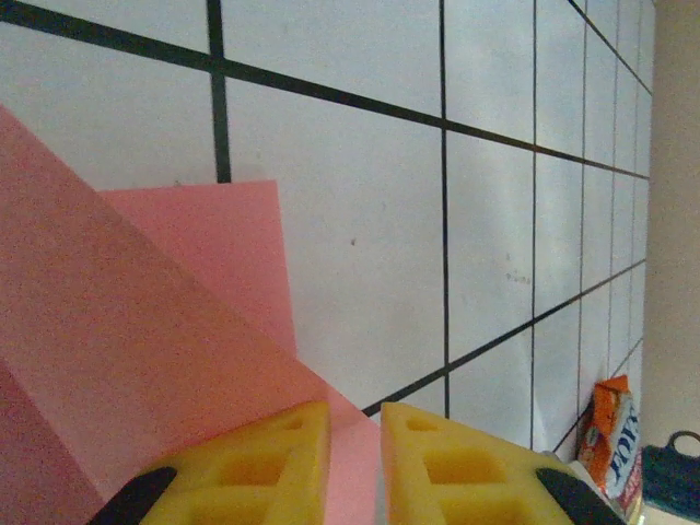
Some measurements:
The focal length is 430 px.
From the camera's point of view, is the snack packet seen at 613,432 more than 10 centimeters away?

yes

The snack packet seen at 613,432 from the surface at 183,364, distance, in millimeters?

360 millimeters

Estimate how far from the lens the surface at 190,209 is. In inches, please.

3.7 inches

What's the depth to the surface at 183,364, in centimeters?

7.8 centimeters

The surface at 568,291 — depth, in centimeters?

30.2 centimeters

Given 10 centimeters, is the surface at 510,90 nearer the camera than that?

no

